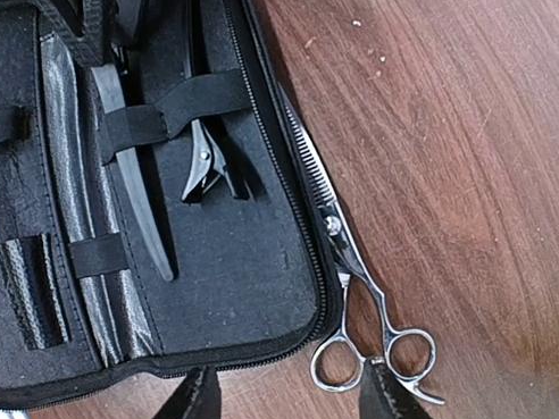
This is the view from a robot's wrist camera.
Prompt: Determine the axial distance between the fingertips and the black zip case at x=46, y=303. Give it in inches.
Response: Close to 2 in.

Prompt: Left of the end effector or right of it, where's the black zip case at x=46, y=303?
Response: Pretty sure it's left.

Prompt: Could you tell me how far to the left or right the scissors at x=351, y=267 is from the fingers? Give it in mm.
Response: 28 mm right to line up with the scissors at x=351, y=267.

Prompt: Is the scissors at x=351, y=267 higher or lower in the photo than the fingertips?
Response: In the photo, the scissors at x=351, y=267 appears higher than the fingertips.

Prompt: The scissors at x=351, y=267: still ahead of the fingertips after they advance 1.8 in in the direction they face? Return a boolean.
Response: True

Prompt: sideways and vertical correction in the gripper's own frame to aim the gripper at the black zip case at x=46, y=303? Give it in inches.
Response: In the gripper's frame, pointing the fingers straight at the black zip case at x=46, y=303 calls for a shift of 4 in left and 1 in down.

